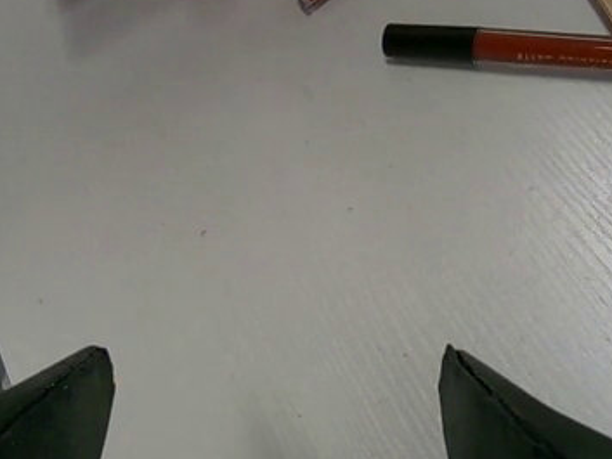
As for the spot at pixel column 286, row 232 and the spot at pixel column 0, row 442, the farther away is the spot at pixel column 286, row 232.
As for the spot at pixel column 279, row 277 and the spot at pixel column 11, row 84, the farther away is the spot at pixel column 11, row 84.
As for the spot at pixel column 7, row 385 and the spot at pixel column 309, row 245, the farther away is the spot at pixel column 7, row 385.
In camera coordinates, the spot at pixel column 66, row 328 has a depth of 33 centimeters.
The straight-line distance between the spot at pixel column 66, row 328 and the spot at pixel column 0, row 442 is 26 centimeters.
